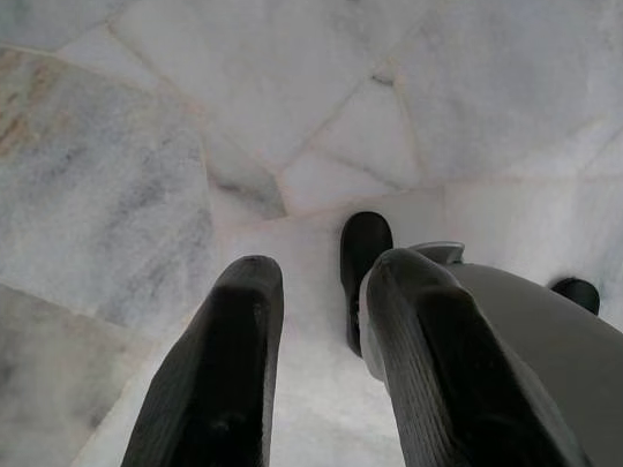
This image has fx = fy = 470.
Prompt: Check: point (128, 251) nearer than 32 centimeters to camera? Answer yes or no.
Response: No

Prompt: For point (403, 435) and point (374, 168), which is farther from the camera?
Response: point (374, 168)

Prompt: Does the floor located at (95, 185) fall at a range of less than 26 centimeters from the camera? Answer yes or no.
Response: No

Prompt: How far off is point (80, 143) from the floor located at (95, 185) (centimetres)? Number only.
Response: 6.2

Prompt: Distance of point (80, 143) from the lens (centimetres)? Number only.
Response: 64.7

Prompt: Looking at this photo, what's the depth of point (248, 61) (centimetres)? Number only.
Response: 65.2

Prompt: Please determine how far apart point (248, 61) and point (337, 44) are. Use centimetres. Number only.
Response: 12.6

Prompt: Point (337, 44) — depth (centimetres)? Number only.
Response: 65.6

